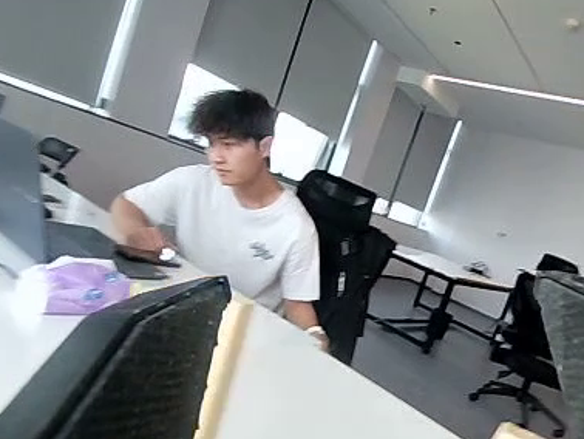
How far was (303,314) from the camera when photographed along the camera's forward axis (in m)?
1.26

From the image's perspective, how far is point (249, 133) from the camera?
1.13 meters

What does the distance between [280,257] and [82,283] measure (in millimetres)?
589

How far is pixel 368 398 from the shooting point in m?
0.74

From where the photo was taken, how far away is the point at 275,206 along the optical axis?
1.26 m

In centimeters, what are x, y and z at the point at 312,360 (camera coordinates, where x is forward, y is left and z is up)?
(82.6, -3.7, -25.4)

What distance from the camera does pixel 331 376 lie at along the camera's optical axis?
2.585ft

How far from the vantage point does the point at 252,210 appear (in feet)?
4.10

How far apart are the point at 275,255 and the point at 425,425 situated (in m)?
0.65

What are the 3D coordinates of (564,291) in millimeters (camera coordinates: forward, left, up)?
(72, -45, -12)

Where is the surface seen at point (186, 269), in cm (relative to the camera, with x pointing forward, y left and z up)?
(115.5, 24.5, -12.1)

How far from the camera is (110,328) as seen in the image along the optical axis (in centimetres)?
6.6

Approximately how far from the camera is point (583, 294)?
6.8 cm

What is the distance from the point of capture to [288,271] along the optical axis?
1.27 meters
